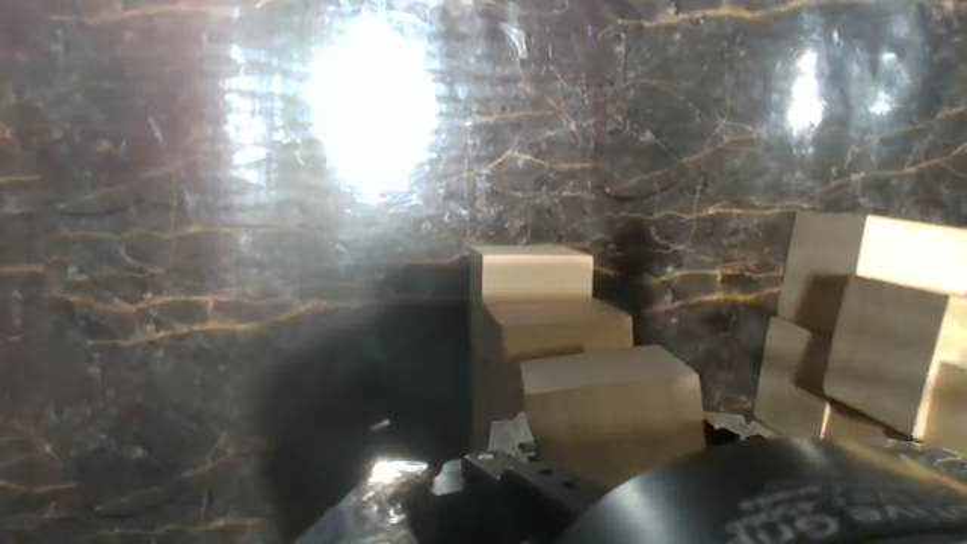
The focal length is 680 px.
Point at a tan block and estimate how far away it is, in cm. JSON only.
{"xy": [901, 324], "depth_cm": 27.8}
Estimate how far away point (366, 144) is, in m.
0.328
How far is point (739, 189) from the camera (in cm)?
36.1
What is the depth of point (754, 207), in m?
0.364
